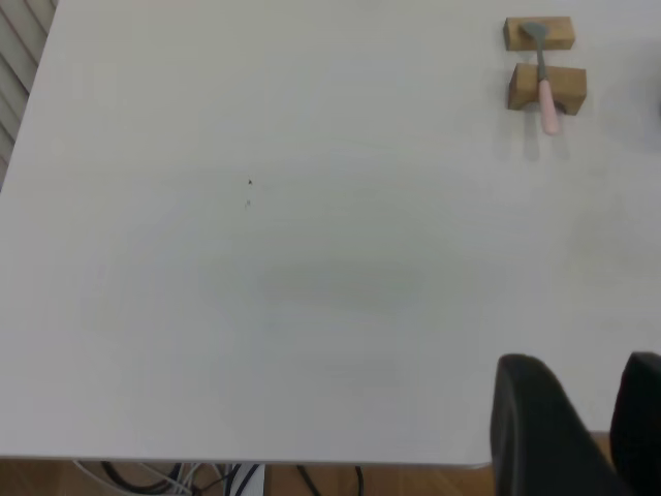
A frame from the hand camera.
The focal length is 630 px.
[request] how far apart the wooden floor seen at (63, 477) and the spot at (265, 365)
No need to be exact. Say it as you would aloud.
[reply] one hundred fourteen centimetres
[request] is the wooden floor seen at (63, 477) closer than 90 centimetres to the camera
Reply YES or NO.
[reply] NO
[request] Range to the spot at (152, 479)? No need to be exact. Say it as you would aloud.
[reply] one hundred thirty-nine centimetres
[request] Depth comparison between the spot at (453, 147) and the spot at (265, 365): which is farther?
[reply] the spot at (453, 147)
